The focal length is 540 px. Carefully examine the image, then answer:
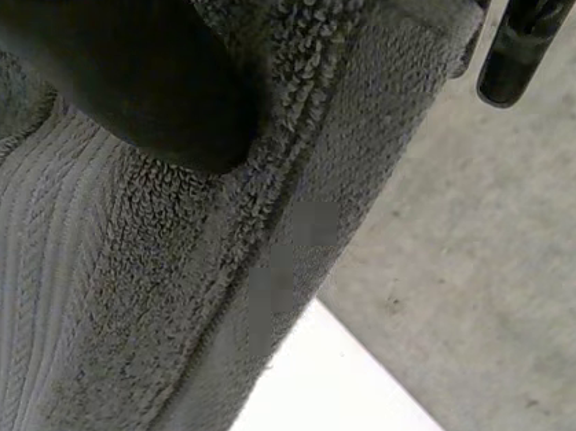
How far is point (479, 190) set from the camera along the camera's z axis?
67.3 cm

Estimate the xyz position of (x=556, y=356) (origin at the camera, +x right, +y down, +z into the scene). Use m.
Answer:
(0.315, 0.166, 0.632)

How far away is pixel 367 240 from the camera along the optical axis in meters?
0.744

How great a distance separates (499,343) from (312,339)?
0.230m

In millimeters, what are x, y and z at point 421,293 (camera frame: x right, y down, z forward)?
(174, 102, 709)

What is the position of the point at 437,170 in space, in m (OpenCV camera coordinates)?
(0.193, -0.057, 0.697)

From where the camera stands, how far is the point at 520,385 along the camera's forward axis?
65.1 centimetres

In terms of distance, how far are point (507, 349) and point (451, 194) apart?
20.3cm

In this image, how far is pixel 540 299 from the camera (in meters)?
0.640

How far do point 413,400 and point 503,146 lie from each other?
34.5 centimetres

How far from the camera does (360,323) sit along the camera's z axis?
2.457 feet

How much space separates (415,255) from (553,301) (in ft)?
0.562

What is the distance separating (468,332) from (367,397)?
5.95 inches

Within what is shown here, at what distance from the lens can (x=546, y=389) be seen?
0.637 m

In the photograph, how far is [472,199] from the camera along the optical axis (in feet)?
2.223

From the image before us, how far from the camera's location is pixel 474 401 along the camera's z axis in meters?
0.676

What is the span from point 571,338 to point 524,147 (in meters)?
0.230

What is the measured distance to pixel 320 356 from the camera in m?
0.668
